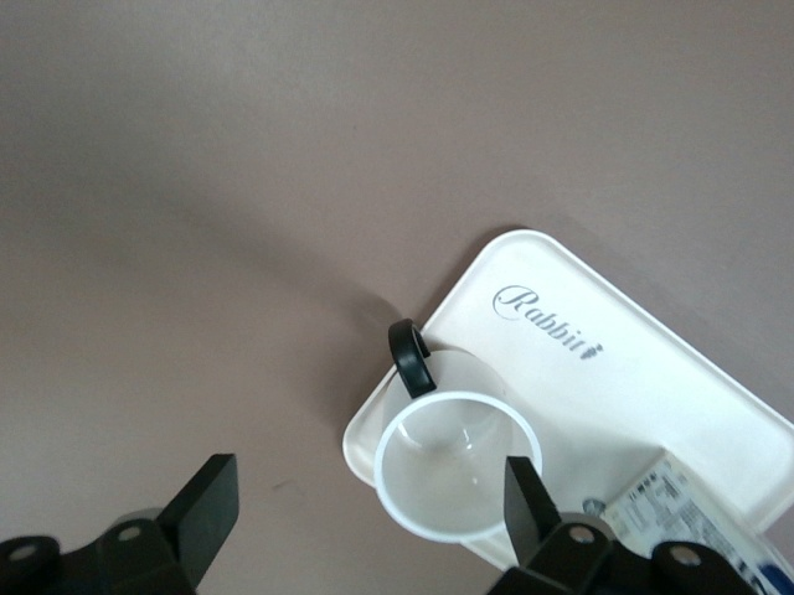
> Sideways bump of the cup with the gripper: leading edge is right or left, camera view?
right
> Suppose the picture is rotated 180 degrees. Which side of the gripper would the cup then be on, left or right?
left
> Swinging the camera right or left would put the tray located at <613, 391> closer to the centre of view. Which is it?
right
